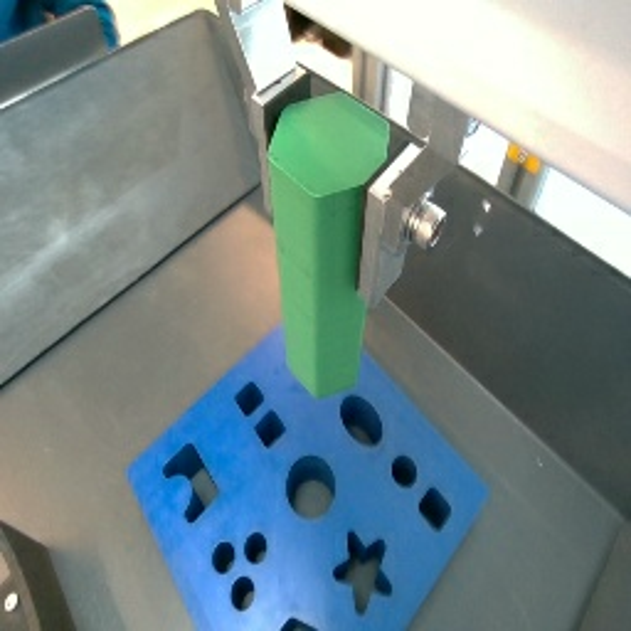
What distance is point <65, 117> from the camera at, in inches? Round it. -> 18
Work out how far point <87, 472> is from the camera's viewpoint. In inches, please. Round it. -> 16
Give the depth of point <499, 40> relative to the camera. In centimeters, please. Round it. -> 6
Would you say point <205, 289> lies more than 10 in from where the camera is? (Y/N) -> Y.
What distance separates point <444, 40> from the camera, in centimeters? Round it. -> 7
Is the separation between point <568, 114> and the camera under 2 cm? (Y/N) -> N.
